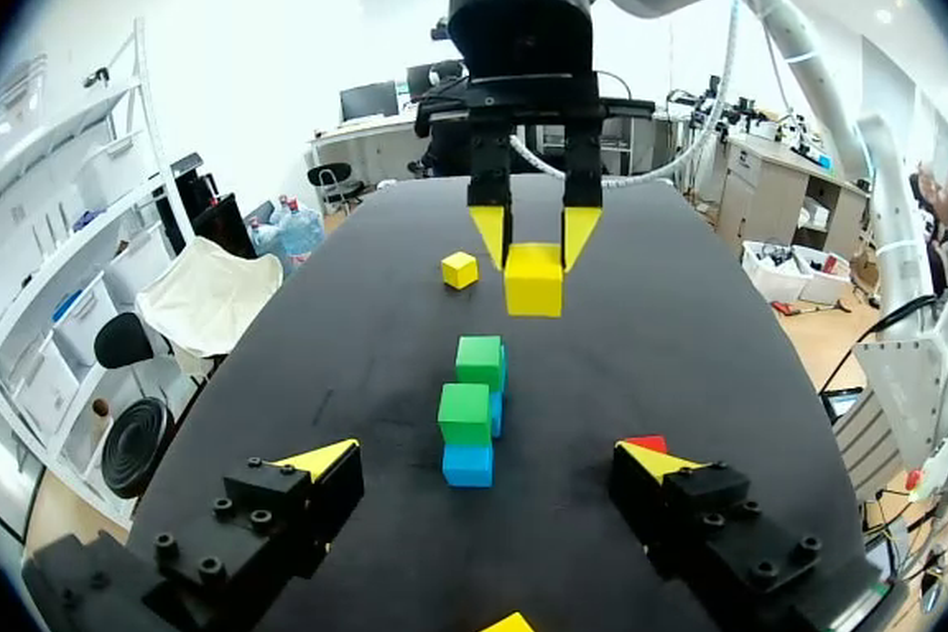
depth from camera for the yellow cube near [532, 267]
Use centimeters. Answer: The yellow cube near [532, 267] sits about 18.5 centimeters away.
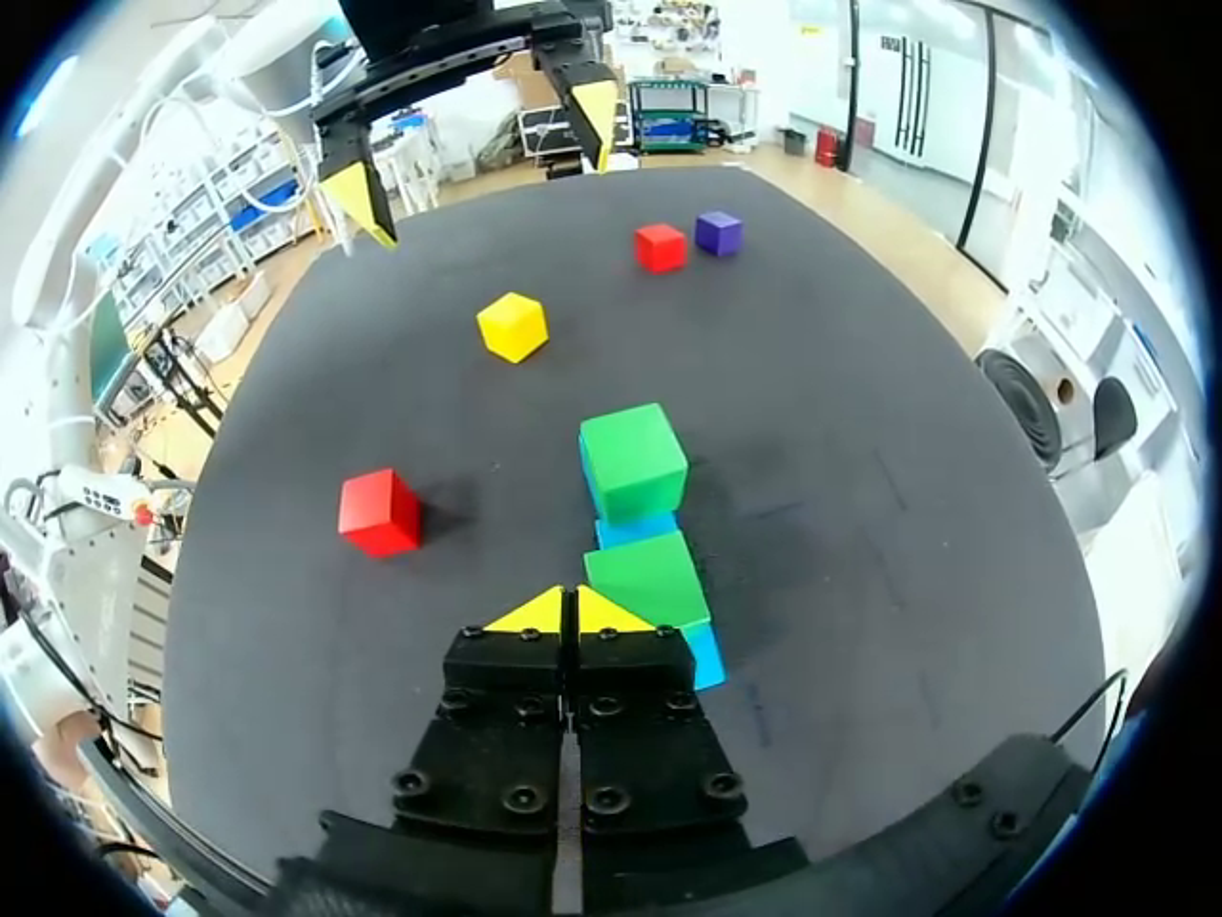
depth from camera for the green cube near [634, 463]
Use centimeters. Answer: The green cube near [634, 463] sits about 13.2 centimeters away.
